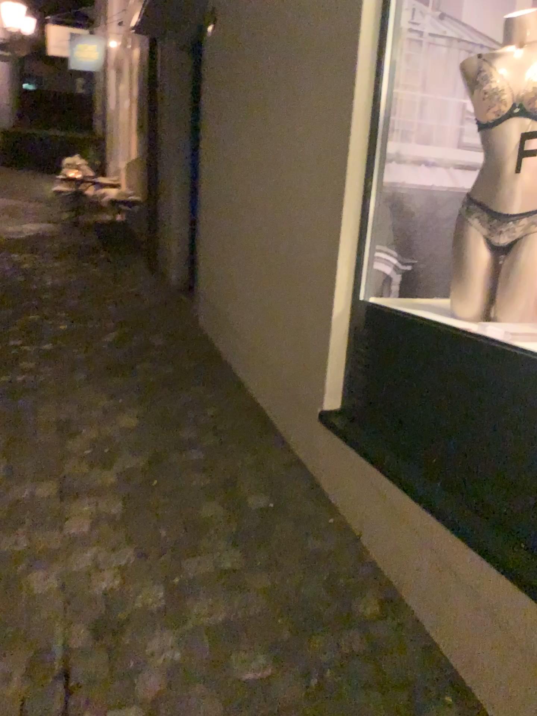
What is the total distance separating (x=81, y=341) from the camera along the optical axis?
398 cm

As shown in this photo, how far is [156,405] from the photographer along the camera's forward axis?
3.14m

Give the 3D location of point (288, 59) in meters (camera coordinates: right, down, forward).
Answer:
(0.09, -1.31, 2.69)

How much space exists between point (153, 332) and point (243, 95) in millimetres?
1751

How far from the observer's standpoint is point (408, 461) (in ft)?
6.22

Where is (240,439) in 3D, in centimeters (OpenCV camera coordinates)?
(-13, 42, 284)

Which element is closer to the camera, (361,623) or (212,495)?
(361,623)

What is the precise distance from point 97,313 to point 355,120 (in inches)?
118

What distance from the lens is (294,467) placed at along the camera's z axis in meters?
2.61

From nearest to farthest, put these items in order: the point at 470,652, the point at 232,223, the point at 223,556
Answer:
1. the point at 470,652
2. the point at 223,556
3. the point at 232,223

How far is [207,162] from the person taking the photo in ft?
13.4

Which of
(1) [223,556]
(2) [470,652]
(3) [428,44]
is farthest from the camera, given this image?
(3) [428,44]

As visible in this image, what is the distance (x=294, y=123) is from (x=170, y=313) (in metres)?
2.42

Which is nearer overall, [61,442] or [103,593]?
[103,593]

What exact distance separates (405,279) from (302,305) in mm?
437

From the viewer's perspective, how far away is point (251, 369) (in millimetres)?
3193

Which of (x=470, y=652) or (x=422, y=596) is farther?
(x=422, y=596)

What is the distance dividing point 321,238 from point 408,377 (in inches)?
28.5

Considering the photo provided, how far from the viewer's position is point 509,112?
1.74 m

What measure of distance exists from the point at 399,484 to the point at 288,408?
0.90 m

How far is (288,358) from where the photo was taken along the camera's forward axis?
8.79ft

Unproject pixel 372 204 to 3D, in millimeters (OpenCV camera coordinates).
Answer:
(393, -549, 2242)

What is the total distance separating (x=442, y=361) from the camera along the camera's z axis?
1.75 metres
